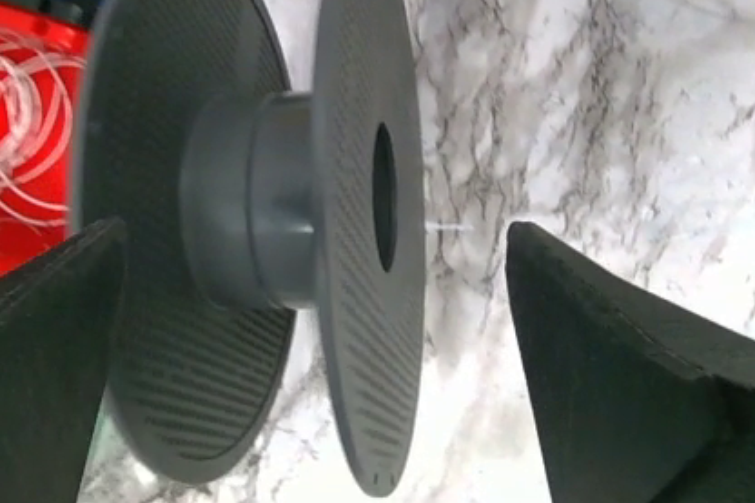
Query: What is the depth gap between the gripper fingertips and the marble at <670, 49>, along the approach direction only? Round it. Use a full sentence.
Result: To be level with the marble at <670, 49>, the gripper must still advance 7 inches.
Query: distance left right from fingers to the marble at <670, 49>? Round it. Use a full sentence.
Result: The lateral move that lines the hand up with the marble at <670, 49> is 6 inches right.
